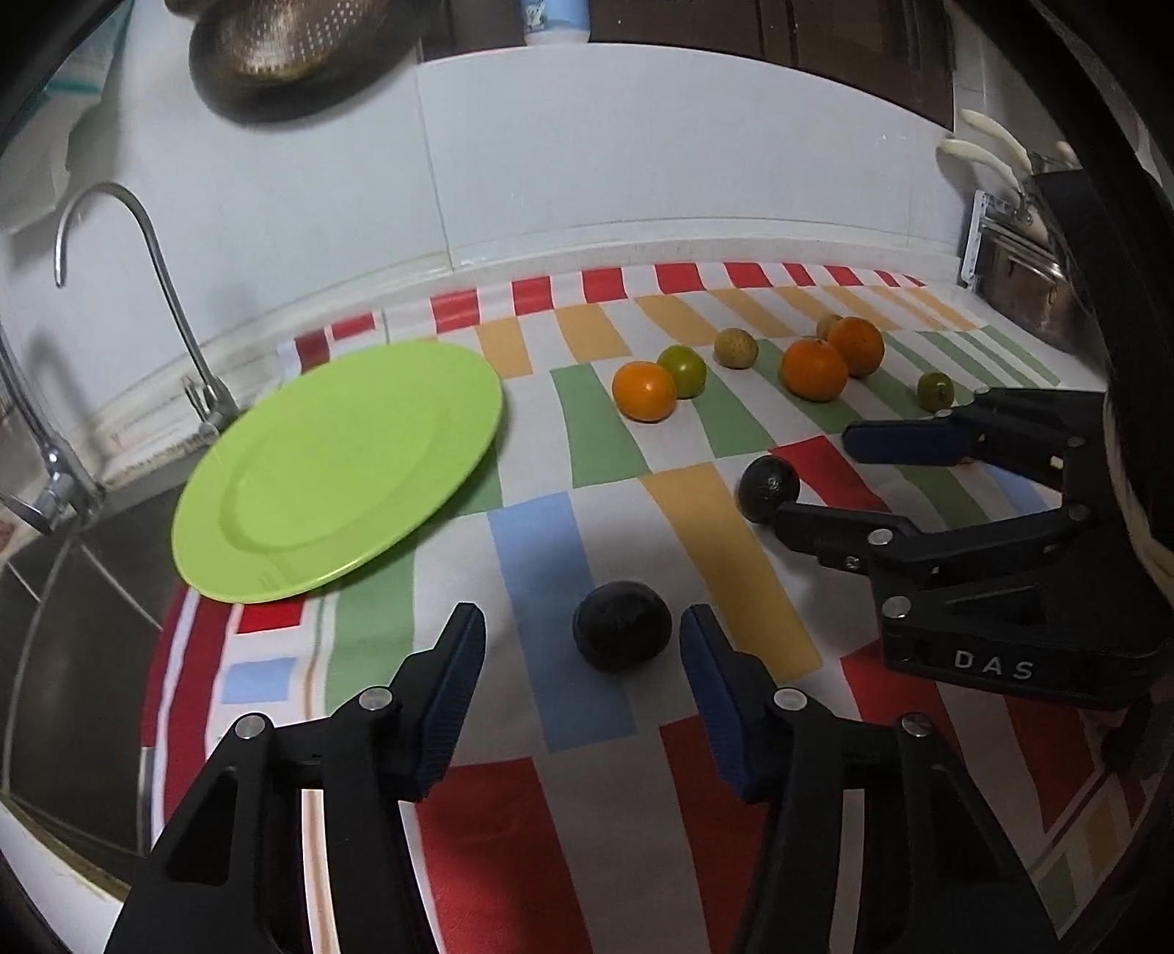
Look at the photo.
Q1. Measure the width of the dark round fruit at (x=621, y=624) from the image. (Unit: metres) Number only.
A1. 0.030

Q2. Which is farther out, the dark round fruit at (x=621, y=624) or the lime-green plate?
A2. lime-green plate

